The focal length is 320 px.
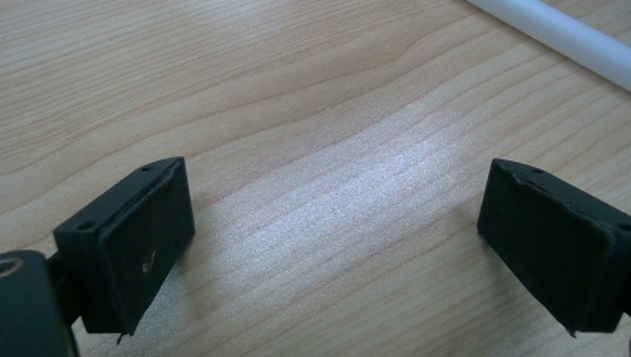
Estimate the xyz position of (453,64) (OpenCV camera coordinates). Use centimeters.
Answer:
(5.4, -4.5, 12.6)

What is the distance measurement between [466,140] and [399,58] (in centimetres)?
4.2

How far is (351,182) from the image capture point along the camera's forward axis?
0.347 ft

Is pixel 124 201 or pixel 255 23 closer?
pixel 124 201

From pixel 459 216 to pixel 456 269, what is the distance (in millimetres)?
17

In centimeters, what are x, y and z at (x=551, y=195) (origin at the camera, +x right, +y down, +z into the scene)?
(4.5, 0.3, 6.2)

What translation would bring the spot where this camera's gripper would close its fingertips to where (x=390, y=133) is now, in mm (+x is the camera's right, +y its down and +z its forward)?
(17, -18, 2)

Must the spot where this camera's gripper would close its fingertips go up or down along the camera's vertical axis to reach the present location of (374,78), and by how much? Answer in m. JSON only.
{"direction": "up", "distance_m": 0.040}

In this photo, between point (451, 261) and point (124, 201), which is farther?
point (451, 261)

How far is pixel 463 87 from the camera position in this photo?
4.80 inches

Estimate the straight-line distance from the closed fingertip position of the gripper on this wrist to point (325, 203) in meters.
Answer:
0.012

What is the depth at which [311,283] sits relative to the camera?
0.306 ft

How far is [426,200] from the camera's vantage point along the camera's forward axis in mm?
104

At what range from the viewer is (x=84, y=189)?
10.4 centimetres

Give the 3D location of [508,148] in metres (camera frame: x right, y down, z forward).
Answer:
(0.067, -0.011, 0.111)

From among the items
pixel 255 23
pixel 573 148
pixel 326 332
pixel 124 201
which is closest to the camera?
pixel 124 201

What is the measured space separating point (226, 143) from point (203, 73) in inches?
1.30

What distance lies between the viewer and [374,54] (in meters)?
0.128

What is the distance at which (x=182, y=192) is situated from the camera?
0.083 metres

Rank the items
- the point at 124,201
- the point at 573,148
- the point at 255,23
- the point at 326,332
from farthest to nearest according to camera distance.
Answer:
the point at 255,23, the point at 573,148, the point at 326,332, the point at 124,201

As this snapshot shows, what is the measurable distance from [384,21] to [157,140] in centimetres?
10.2

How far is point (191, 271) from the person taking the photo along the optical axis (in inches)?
3.72

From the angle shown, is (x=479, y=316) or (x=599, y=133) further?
(x=599, y=133)

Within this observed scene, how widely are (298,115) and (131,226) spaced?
0.226 ft

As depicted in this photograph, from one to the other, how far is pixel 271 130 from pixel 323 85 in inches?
1.06

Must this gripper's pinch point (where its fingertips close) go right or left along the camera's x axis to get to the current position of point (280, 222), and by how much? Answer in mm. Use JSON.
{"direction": "left", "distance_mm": 21}

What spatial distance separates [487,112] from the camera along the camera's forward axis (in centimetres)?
11.7
